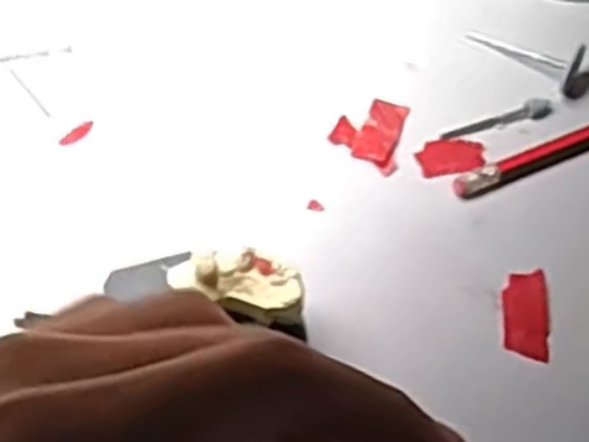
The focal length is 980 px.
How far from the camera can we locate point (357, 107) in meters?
0.384

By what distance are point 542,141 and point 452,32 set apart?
0.192 ft

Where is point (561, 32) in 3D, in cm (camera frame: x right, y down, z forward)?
(10.8, -7.6, 40.4)

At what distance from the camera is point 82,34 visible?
390 mm

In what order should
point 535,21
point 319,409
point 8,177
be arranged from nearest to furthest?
point 319,409 → point 8,177 → point 535,21

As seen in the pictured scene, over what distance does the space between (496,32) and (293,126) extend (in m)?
0.095

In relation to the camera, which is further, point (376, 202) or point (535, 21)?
point (535, 21)

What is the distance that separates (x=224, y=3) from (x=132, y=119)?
0.228 ft

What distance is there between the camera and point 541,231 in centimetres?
36.9

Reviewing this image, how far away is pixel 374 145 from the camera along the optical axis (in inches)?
14.76

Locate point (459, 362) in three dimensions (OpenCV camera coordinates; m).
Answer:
(0.056, 0.048, 0.340)

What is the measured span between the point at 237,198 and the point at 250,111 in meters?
0.038

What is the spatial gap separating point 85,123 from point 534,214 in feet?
0.564

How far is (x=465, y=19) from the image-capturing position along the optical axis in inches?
16.01

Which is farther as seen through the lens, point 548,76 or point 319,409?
point 548,76

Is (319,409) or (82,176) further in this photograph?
(82,176)

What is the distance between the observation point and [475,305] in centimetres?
35.1

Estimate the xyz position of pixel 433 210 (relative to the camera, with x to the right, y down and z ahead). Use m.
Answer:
(0.051, -0.004, 0.369)

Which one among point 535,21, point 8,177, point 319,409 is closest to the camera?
point 319,409

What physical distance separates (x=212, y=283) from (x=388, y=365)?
69mm

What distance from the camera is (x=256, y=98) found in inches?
15.12

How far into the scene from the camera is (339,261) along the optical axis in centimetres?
35.7

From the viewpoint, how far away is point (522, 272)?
35.9 centimetres
